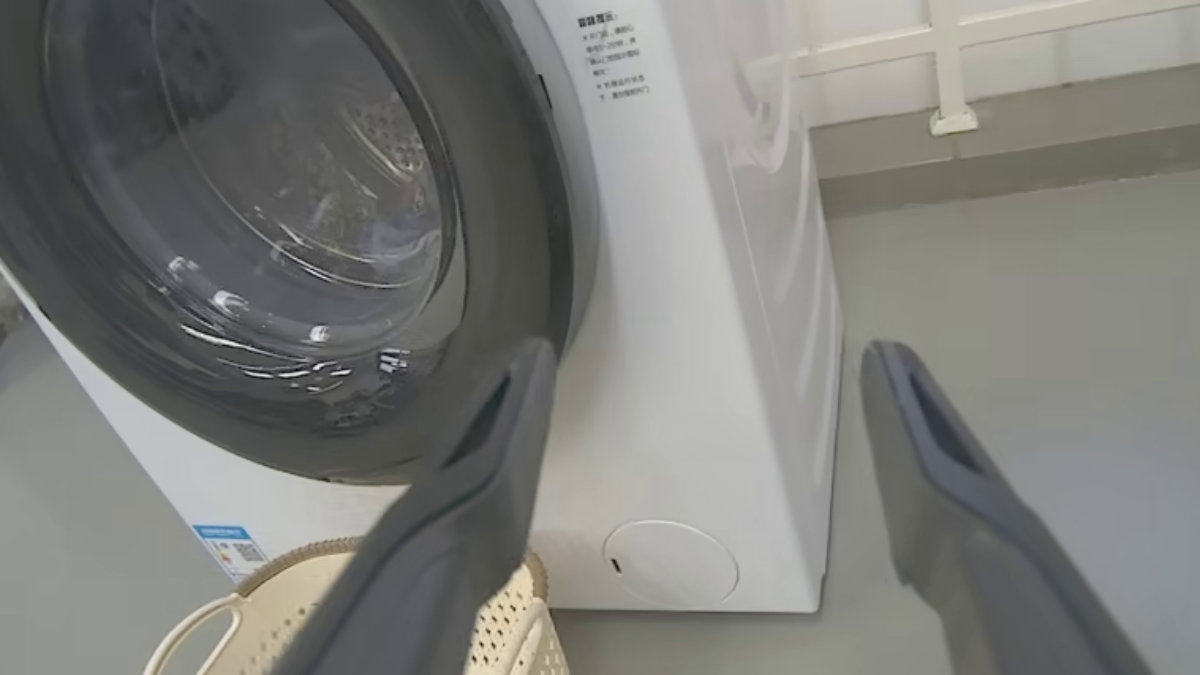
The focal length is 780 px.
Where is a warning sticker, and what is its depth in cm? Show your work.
Position in the image: (611, 43)
Edges: (603, 11), (623, 99)
Size in pixels = √((623 − 603)² + (99 − 11)²) = 90 px
Real size ≈ 4.6 cm
Depth = focal length × real size / size in pixels = 780 × 4.6 / 90 = 39.9 cm
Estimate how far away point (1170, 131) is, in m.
1.089
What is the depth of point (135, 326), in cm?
56.0
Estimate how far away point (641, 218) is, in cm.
44.6
